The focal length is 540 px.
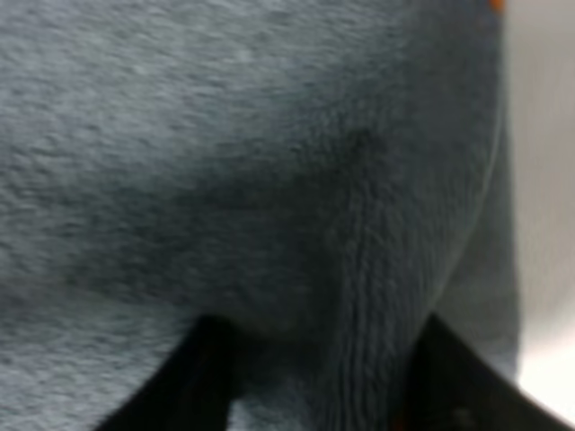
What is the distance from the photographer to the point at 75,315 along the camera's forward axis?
10.9 centimetres

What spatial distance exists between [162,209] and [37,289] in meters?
0.029

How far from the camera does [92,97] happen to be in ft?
0.329

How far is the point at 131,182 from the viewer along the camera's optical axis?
10.4cm

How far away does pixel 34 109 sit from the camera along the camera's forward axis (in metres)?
0.099

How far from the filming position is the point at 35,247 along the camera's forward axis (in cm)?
10.5

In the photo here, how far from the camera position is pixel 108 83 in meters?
0.100

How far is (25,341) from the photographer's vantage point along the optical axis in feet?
0.357

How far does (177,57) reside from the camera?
0.100 metres

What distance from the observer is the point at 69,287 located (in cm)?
10.8

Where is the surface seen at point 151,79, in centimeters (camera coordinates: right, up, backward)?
(-2.5, 2.5, -10.1)

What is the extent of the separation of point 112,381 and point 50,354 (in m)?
0.013

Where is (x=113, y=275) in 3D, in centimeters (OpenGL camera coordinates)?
(-3.4, -1.2, -10.8)

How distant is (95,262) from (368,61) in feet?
0.215

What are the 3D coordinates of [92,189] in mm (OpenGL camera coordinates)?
(-37, 5, -104)
